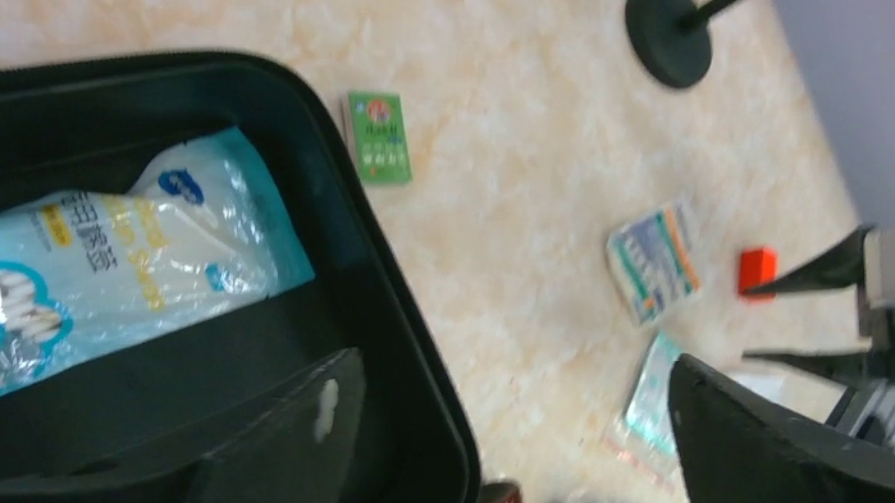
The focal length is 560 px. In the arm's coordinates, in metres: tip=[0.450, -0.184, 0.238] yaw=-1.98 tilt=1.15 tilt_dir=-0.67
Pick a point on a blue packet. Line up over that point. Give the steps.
Blue packet: pixel (95, 270)
Where the gripper would land: (324, 393)
Offset right in the image ≈ -0.116 m
Offset up in the image ≈ 0.051 m
Image right, in the arm's axes = (cos(yaw), sin(yaw)) = (cos(-1.98), sin(-1.98)) = (-0.398, -0.917)
Image up, in the arm's axes = (-sin(yaw), cos(yaw)) = (0.917, -0.398)
Move = offset right × image right + offset up × image up = -0.116 × (-0.398, -0.917) + 0.051 × (0.917, -0.398) = (0.093, 0.086) m
Goal = tip + move = (0.450, -0.184) + (0.093, 0.086) = (0.543, -0.098) m
Length of the move = √(0.093² + 0.086²) = 0.127 m
Lined up before the move (within 0.02 m)? 0.127 ≥ 0.02, so no
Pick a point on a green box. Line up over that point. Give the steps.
Green box: pixel (374, 108)
Where the gripper would land: (324, 393)
Offset right in the image ≈ 0.011 m
Offset up in the image ≈ 0.177 m
Image right, in the arm's axes = (cos(yaw), sin(yaw)) = (cos(-1.98), sin(-1.98)) = (-0.398, -0.917)
Image up, in the arm's axes = (-sin(yaw), cos(yaw)) = (0.917, -0.398)
Move = offset right × image right + offset up × image up = 0.011 × (-0.398, -0.917) + 0.177 × (0.917, -0.398) = (0.158, -0.081) m
Goal = tip + move = (0.450, -0.184) + (0.158, -0.081) = (0.608, -0.265) m
Length of the move = √(0.158² + (-0.081)²) = 0.178 m
Lined up before the move (within 0.02 m)? 0.178 ≥ 0.02, so no
